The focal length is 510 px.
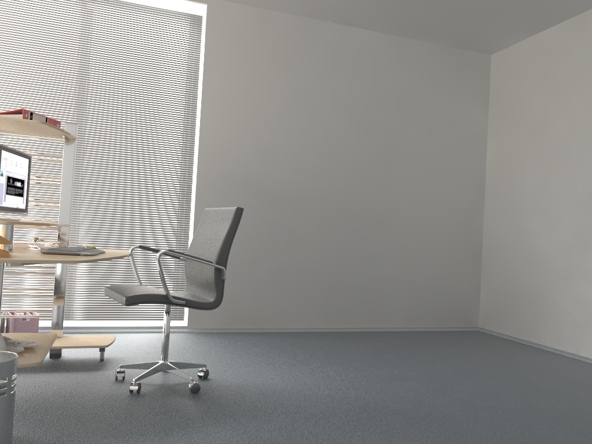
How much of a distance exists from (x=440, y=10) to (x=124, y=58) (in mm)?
2830

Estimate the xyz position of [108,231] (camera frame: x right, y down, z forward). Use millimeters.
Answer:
(-1598, 82, 4381)

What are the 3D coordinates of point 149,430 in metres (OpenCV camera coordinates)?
(-0.65, 0.92, 2.27)

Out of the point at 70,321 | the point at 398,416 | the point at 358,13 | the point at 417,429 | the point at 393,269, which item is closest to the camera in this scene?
the point at 417,429

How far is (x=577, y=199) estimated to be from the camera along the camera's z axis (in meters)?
4.43

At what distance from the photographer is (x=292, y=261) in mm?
4838

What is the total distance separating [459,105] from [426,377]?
3.19 m

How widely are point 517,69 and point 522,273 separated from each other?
2.07m

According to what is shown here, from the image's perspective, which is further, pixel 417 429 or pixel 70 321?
pixel 70 321

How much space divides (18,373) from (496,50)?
17.2 feet

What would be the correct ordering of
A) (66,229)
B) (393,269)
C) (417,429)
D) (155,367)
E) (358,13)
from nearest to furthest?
(417,429), (155,367), (66,229), (358,13), (393,269)

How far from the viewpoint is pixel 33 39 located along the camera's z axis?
420 cm

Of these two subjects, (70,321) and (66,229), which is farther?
(70,321)

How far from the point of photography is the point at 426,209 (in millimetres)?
5320

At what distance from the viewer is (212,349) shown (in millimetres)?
3897

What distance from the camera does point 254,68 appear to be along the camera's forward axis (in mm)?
4734

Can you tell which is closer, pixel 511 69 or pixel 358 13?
pixel 358 13

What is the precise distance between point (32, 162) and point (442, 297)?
13.4 feet

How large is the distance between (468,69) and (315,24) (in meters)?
1.78

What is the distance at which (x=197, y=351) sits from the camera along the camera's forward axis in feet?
12.5

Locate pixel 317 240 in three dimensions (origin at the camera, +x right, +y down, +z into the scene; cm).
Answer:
(20, 18, 492)

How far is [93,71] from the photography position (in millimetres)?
4347

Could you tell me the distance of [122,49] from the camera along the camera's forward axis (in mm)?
4425
